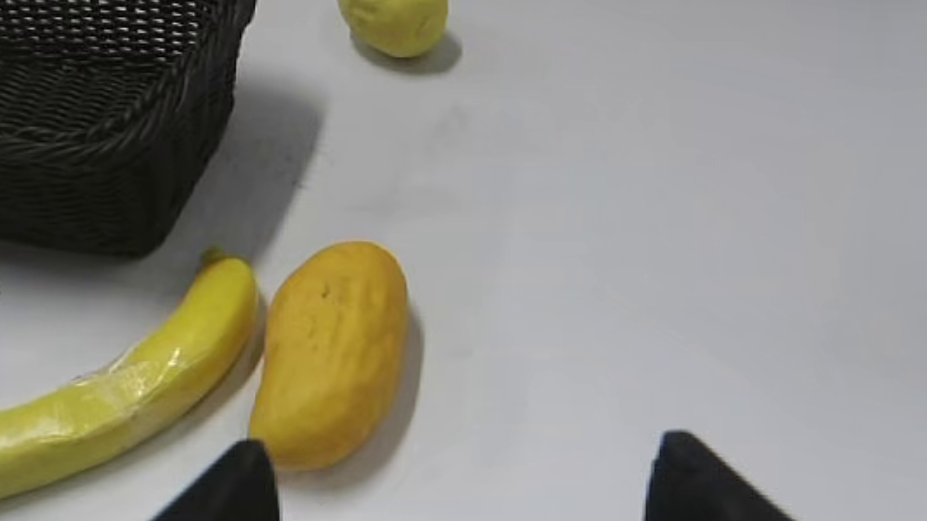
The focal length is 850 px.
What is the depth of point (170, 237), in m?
0.465
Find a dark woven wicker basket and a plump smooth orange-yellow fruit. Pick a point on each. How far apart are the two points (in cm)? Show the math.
Dark woven wicker basket: at (77, 65), depth ~ 52.5 cm
Plump smooth orange-yellow fruit: at (339, 313), depth ~ 36.4 cm
Gap in the image plane ~ 24.1 cm
Depth gap = 52.5 - 36.4 = 16.1 cm
Distance = sqrt(gap in the image plane**2 + depth gap**2) = sqrt(24.1**2 + 16.1**2) = 29.0 cm
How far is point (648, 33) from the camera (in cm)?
59.1
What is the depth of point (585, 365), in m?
0.421
